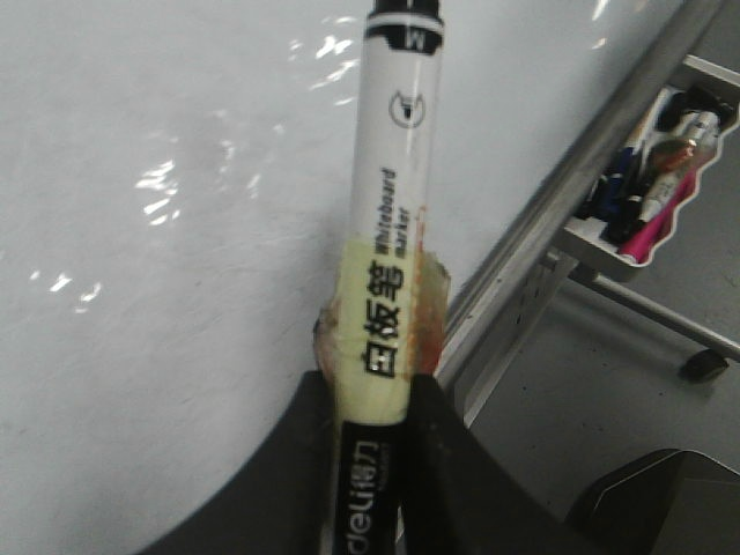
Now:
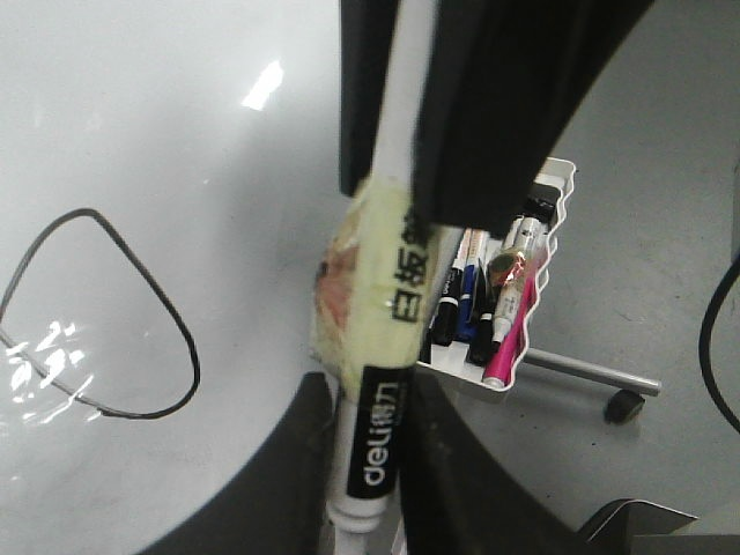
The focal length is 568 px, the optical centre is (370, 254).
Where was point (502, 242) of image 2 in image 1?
[667, 132]
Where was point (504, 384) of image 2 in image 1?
[638, 261]
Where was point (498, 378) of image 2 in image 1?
[633, 256]
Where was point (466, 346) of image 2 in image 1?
[604, 223]
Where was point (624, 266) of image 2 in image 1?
out of view
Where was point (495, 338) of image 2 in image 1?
[641, 217]
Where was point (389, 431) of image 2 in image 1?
moved
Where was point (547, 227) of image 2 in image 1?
[719, 129]
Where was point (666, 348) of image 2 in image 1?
out of view
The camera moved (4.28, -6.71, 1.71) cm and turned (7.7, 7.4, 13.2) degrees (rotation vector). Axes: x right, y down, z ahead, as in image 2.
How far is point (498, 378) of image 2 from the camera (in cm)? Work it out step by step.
In image 1: (633, 256)
Lens distortion: small
With the camera's turn undone = (633, 256) rotated by (-7.7, -7.4, -13.2) degrees = (552, 281)
Parallax in y = 281 - 378 = -97 px
Pixels from centre = 281 - 254 = 27 px
Depth = (focal length * move down - pixels from centre * move ahead) / parallax = (568 * (-6.71) - 27 * 1.71) / (-97) = (-3811.28 - 46.17) / (-97) = -3857.45 / (-97) = 39.8 cm
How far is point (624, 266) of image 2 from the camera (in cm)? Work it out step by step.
In image 1: out of view, so can't triangulate
Estimated depth ~ 127.8 cm
